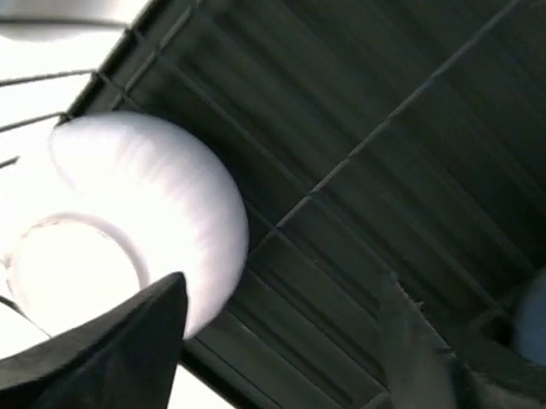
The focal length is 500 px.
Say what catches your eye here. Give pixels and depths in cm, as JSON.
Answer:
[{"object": "dish rack", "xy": [392, 114], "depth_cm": 25.4}]

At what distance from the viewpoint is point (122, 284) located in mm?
196

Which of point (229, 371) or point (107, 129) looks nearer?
point (107, 129)

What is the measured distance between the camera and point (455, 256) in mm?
271

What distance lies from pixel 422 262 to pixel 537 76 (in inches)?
4.42

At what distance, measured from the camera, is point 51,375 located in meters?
0.08

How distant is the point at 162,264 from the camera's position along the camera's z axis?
0.20 meters

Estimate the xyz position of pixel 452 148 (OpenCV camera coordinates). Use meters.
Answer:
(0.094, -0.029, 0.256)

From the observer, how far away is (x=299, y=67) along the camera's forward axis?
0.25 m

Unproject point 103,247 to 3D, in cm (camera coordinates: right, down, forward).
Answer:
(-6.5, 1.7, 19.3)

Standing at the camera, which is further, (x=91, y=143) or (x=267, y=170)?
(x=267, y=170)

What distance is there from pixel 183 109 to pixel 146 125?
0.04m

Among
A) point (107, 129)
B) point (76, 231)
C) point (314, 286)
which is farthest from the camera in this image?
point (314, 286)

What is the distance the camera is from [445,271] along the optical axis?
0.899ft

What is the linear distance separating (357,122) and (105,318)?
183 millimetres

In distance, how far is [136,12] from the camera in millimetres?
250

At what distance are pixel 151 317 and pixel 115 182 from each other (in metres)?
0.10

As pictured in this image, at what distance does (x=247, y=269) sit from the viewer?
290 millimetres
